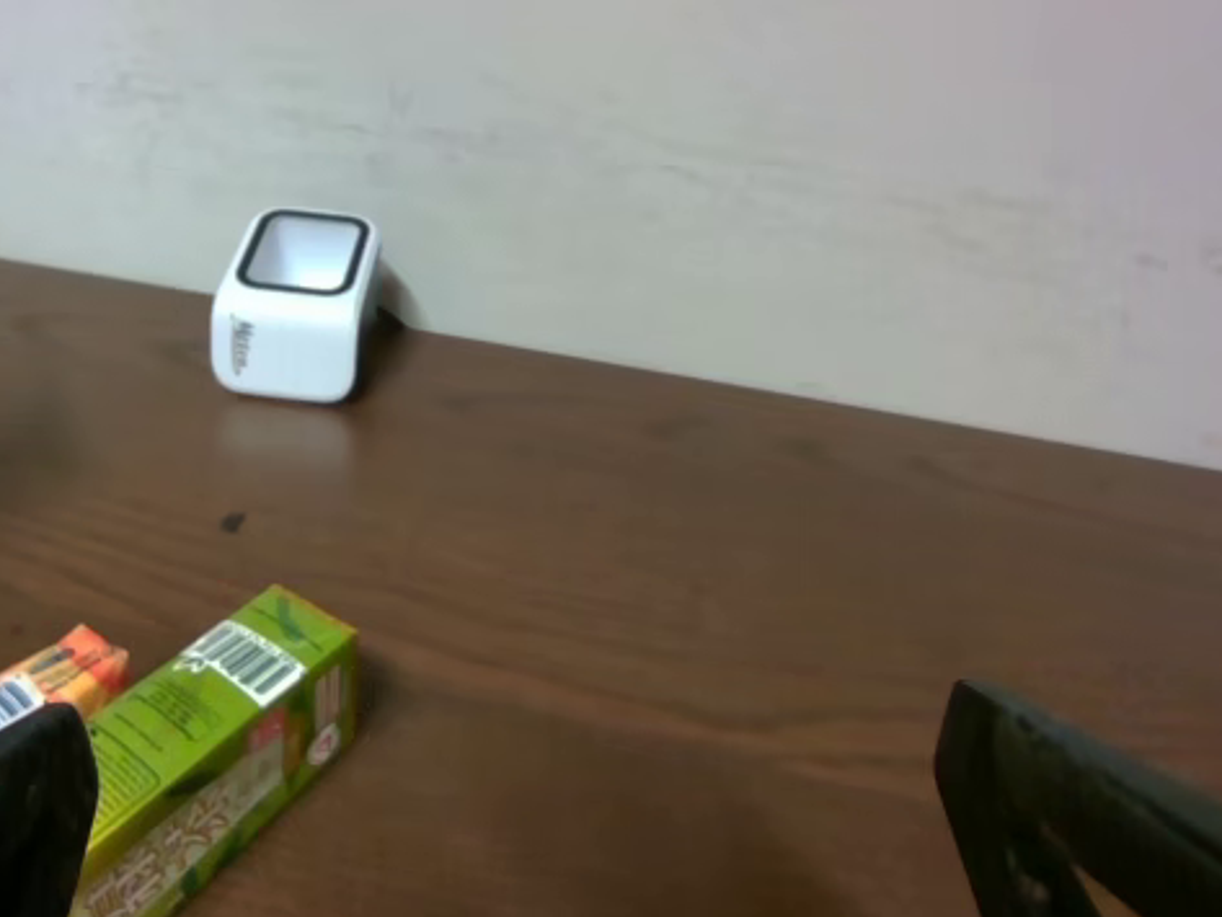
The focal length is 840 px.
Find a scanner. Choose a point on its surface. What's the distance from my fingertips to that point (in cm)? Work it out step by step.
Where the fingertips would meet: pixel (497, 769), depth: about 9.5 cm
Scanner: pixel (295, 306), depth: about 47.6 cm
Ahead = object depth - fingertip depth = 47.6 - 9.5 = 38.1 cm
Right of the fingertips: about -11.5 cm
Down from the fingertips: about -12.3 cm
Distance = sqrt(ahead^2 + right^2 + down^2) = sqrt(38.1^2 + (-11.5)^2 + (-12.3)^2) = 41.7 cm
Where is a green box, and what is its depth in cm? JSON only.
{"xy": [207, 737], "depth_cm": 22.0}
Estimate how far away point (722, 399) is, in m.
0.562
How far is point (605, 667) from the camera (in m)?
0.339
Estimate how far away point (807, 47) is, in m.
0.473
